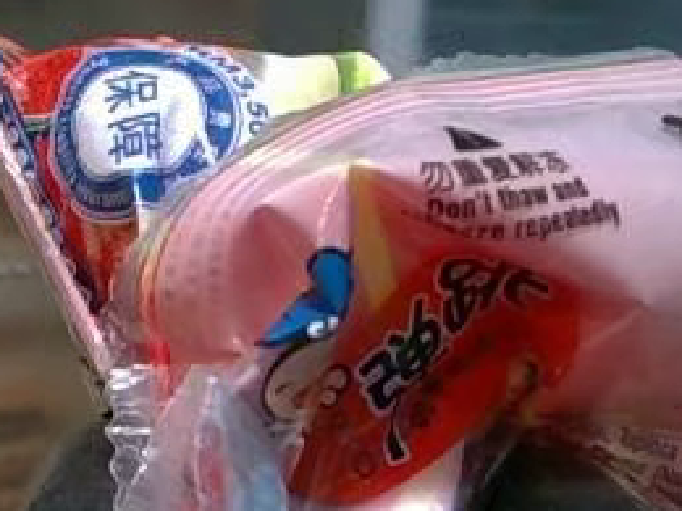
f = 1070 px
In camera coordinates, the spot at pixel (148, 305) has a depth of 0.072 m.
Measured in 3D, the distance from the spot at pixel (85, 467) to the spot at pixel (562, 66) is 0.050 m.
The camera's distance to the spot at pixel (85, 467) comes out to 0.073 m.
The depth of the spot at pixel (224, 189) is 0.071 m.
In this image, the depth of the spot at pixel (64, 124) is roughly 0.087 m.
